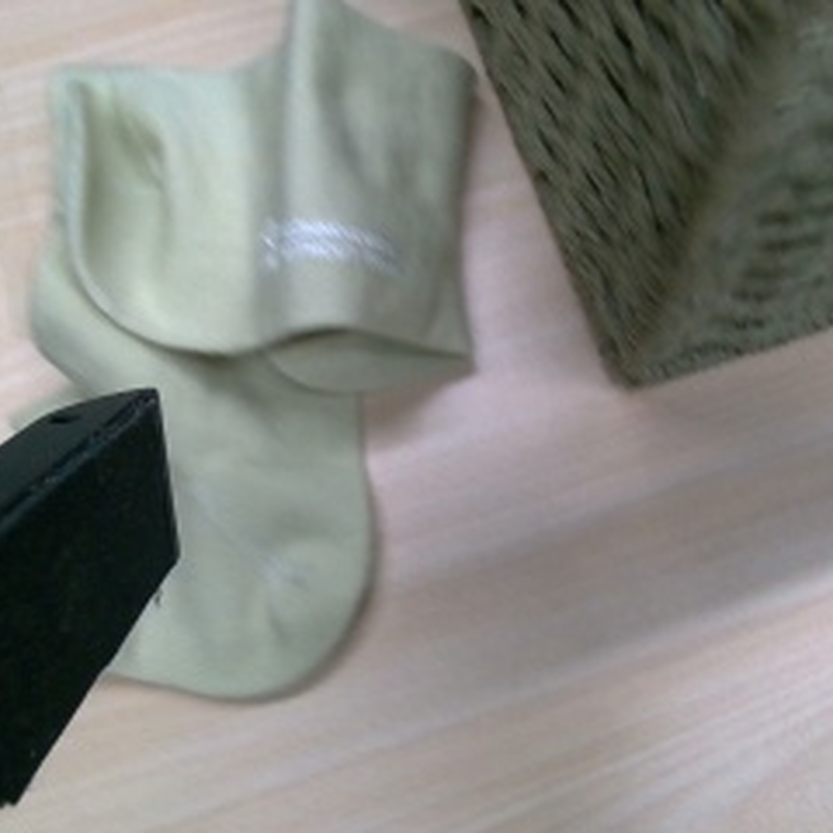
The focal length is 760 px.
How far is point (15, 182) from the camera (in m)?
0.205
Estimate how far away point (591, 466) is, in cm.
17.6
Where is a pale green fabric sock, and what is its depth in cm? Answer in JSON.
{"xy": [216, 262], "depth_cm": 19.5}
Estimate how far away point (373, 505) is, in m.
0.176
